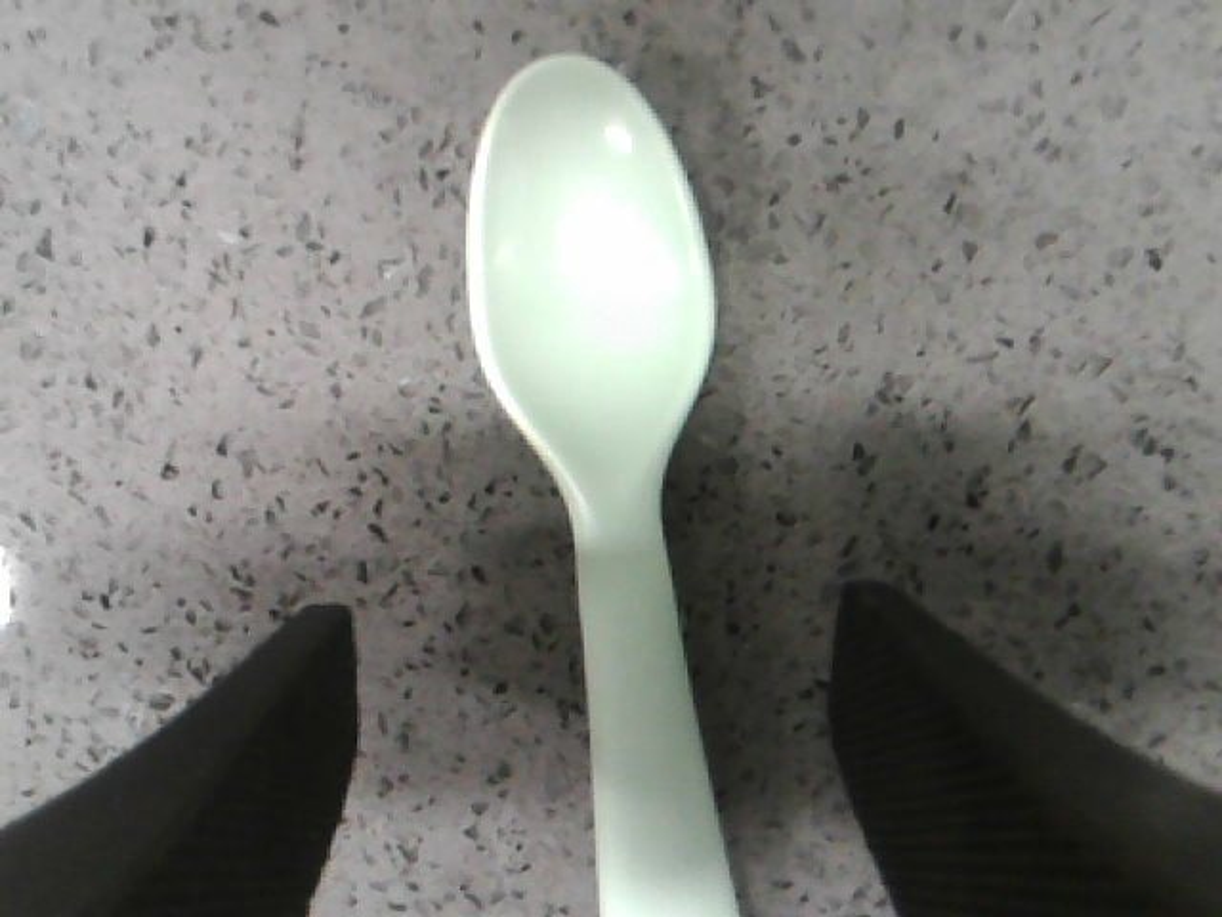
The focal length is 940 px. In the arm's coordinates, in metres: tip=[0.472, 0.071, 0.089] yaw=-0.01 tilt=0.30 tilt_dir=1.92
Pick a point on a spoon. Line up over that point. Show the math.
Spoon: pixel (587, 256)
Spot straight below the gripper: (598, 632)
Error right in the picture ≈ -0.002 m
Error up in the picture ≈ 0.050 m
Picture right, in the arm's axes = (cos(yaw), sin(yaw)) = (cos(-0.01), sin(-0.01)) = (1.000, -0.010)
Picture up, in the arm's axes = (-sin(yaw), cos(yaw)) = (0.010, 1.000)
Move = error right · picture right + error up · picture up = -0.002 · (1.000, -0.010) + 0.050 · (0.010, 1.000) = (-0.002, 0.050) m
Target = tip + move = (0.472, 0.071) + (-0.002, 0.050) = (0.470, 0.121) m
Distance to move = √((-0.002)² + 0.050²) = 0.050 m
Lined up already (within 0.02 m)? 0.050 ≥ 0.02, so no
